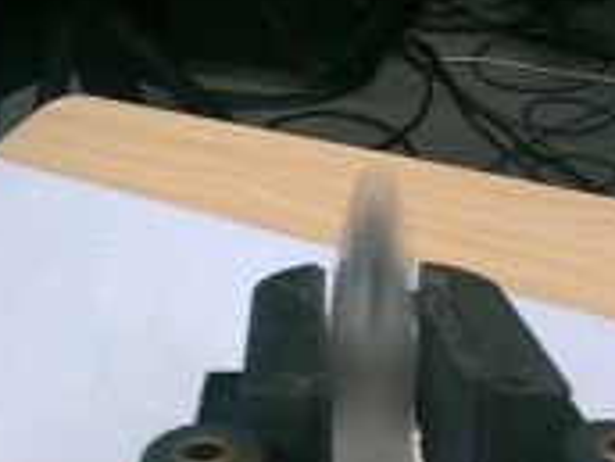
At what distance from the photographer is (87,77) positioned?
1372 millimetres

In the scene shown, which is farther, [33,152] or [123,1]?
[123,1]

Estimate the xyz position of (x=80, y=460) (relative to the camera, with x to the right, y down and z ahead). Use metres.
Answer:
(-0.086, 0.087, 0.289)

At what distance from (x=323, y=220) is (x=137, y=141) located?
147 mm

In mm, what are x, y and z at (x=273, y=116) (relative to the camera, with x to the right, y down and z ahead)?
(-68, -226, 1572)

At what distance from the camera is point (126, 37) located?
4.472 feet

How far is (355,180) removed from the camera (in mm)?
425

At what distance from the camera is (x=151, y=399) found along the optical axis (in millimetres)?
307

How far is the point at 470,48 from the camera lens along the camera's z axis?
166.6cm

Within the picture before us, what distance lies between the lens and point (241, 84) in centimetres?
167.9

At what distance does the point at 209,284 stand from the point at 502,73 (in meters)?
1.341

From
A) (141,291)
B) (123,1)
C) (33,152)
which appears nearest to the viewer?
(141,291)

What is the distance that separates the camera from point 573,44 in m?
1.616

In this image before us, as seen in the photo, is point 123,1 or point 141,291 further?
point 123,1

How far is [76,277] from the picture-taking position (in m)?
0.367

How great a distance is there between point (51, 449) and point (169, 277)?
9.6 centimetres

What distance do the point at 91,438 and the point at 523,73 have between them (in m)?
1.423

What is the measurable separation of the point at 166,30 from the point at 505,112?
0.660 m

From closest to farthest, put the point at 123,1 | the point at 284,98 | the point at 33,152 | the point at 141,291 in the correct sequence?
the point at 141,291 → the point at 33,152 → the point at 123,1 → the point at 284,98

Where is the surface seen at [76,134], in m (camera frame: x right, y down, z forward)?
(-0.147, -0.061, 0.501)

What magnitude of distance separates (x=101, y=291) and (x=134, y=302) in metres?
0.019

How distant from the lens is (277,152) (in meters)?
0.454
